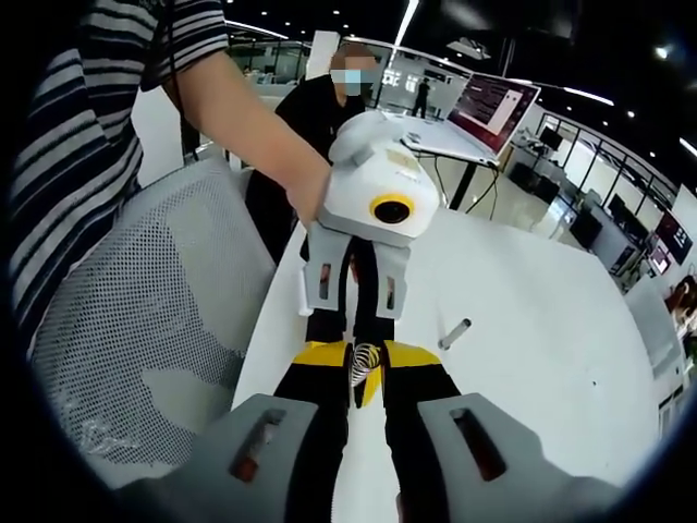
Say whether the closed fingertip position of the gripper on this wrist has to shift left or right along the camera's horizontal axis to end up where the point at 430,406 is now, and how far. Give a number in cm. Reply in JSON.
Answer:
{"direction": "right", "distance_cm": 1.8}

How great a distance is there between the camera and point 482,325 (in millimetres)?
320

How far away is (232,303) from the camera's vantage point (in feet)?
0.779

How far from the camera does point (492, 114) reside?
505 millimetres

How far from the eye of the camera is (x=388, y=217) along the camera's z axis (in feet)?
0.472

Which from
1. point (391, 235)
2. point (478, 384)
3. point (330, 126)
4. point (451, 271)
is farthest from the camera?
point (330, 126)

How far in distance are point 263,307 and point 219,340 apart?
75 mm

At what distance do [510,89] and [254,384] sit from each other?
84.5 centimetres

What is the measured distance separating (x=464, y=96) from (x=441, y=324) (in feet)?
2.650

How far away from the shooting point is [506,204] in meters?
2.599

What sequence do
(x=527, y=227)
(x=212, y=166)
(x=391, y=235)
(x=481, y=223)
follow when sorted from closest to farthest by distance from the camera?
(x=391, y=235)
(x=212, y=166)
(x=481, y=223)
(x=527, y=227)

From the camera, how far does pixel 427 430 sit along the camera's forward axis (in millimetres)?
46

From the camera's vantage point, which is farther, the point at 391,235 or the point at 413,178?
the point at 391,235

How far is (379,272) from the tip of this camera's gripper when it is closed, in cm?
6.7

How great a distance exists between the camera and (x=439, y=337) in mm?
290

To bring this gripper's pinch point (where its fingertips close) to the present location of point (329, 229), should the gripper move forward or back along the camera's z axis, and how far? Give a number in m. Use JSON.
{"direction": "forward", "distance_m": 0.041}

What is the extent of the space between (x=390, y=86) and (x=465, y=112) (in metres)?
4.366

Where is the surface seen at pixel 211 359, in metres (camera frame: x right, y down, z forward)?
(-0.157, 0.114, 0.192)

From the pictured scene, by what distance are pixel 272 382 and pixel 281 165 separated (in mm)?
224

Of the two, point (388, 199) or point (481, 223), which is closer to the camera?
point (388, 199)

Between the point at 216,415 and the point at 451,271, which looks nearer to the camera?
the point at 216,415

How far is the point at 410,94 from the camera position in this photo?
3841 millimetres

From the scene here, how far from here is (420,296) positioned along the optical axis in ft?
1.126

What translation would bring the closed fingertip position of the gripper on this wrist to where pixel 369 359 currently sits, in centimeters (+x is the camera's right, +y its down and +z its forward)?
(0.4, 1.1, 2.1)

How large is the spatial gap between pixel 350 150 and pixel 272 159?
0.112m

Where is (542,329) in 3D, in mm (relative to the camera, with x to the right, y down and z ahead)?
(369, 154, 333)

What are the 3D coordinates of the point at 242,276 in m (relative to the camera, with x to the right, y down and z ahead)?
(-0.142, 0.029, 0.257)
